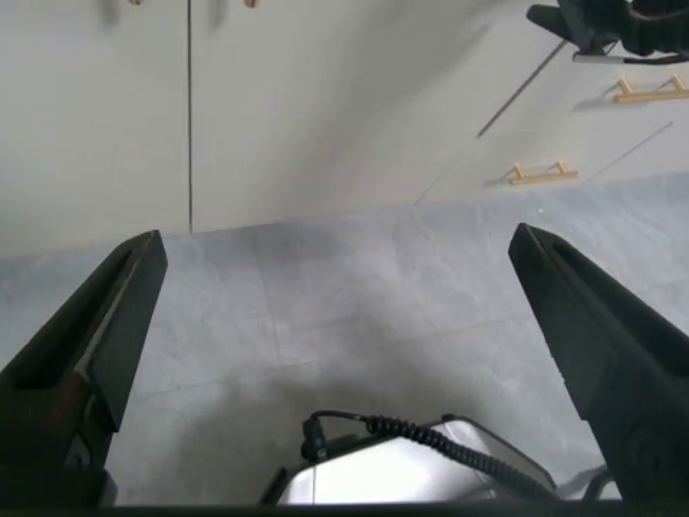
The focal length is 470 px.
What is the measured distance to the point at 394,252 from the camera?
944 mm

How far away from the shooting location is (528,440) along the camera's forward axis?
2.913 ft

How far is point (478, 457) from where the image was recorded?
0.587 metres

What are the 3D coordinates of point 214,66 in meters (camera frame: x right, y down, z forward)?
(-0.114, -0.168, 0.403)

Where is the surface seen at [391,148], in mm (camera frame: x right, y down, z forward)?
(62, -151, 650)

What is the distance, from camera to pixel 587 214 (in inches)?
45.73

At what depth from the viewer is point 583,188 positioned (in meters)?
1.195

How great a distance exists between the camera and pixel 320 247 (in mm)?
894

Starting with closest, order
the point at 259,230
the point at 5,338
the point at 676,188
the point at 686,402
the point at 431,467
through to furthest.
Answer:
the point at 686,402 < the point at 431,467 < the point at 5,338 < the point at 259,230 < the point at 676,188

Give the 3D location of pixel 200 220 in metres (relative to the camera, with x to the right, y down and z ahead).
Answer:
(-0.212, -0.056, 0.671)

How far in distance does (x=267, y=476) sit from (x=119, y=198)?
0.479m

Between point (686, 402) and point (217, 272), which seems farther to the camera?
point (217, 272)

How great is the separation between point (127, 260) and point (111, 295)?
15mm

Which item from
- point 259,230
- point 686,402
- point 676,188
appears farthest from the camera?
point 676,188

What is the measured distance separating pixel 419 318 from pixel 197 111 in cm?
60.1

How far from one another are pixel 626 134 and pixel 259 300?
70.5 cm

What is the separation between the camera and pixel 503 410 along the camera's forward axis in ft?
2.934

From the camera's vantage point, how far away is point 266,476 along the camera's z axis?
28.61 inches

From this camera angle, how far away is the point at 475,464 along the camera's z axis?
0.581 meters

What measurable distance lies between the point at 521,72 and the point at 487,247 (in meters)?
0.498

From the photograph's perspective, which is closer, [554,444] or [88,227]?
[88,227]

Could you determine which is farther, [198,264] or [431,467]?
[198,264]

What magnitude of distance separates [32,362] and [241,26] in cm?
35.8
